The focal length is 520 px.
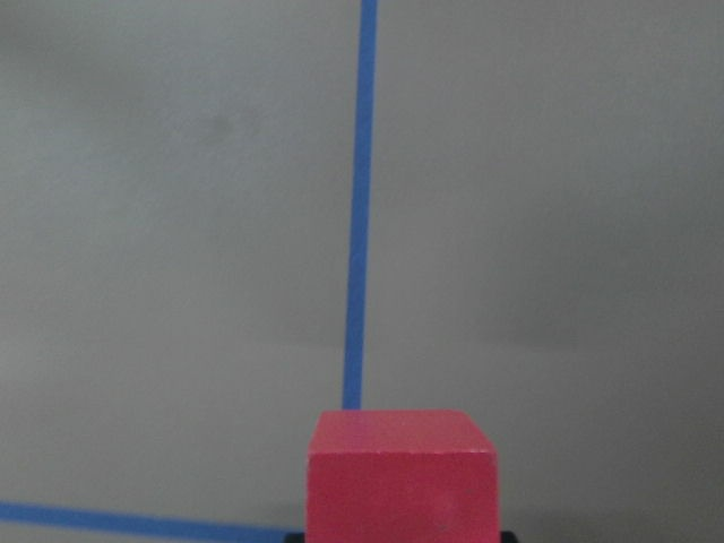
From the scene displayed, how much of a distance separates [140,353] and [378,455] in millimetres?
196

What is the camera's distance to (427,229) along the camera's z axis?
10.98 inches

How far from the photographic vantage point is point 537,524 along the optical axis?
0.826 feet

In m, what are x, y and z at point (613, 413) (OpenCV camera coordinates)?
(0.122, 0.068, 0.255)

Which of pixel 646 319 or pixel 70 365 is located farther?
pixel 70 365

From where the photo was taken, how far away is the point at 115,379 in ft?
0.936

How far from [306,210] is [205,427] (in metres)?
0.127

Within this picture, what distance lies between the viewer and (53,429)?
28.5 centimetres

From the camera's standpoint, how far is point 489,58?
0.290 metres

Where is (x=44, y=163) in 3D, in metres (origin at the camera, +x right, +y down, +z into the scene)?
(-0.189, -0.066, 0.311)

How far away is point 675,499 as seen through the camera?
24.7 centimetres

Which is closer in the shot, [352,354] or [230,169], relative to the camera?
[352,354]

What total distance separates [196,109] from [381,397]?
0.194 metres

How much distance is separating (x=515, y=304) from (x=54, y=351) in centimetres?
25.2

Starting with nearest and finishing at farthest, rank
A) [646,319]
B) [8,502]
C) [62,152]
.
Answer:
[646,319] < [8,502] < [62,152]

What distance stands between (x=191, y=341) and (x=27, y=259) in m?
0.112

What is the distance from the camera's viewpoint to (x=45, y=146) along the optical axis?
314 millimetres

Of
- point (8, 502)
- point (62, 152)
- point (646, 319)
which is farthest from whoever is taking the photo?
point (62, 152)

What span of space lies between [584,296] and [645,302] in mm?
29

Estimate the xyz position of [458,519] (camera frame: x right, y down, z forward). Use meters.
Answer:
(0.024, 0.062, 0.132)

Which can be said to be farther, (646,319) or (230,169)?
(230,169)

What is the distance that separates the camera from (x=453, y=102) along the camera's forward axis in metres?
0.288

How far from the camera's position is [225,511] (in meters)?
0.269
